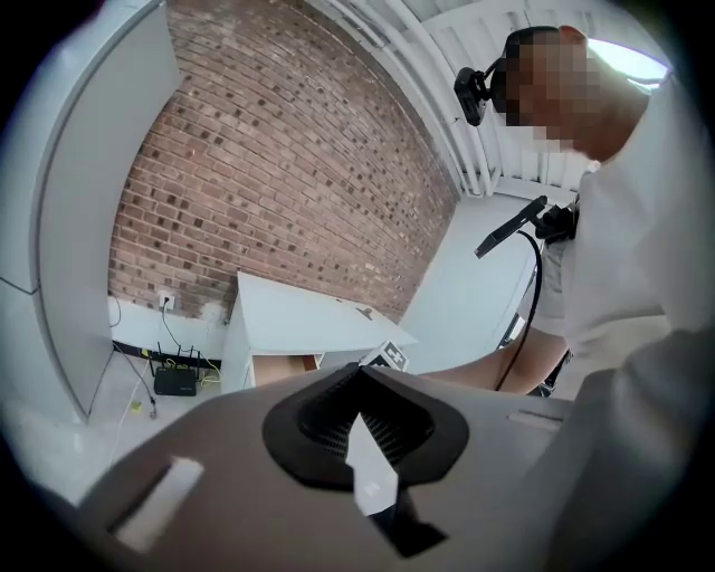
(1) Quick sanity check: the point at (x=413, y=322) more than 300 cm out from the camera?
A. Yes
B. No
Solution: B
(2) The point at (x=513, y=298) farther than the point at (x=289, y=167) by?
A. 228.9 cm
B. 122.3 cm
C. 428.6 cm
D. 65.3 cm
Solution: D
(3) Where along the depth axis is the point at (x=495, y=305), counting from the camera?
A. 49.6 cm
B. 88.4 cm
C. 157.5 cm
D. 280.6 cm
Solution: C
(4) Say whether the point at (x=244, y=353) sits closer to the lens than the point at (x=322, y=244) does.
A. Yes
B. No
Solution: A
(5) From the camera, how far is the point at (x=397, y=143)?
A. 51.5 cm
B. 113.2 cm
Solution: B
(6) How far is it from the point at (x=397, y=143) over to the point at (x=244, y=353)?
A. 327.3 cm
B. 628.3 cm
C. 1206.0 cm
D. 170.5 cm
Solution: D
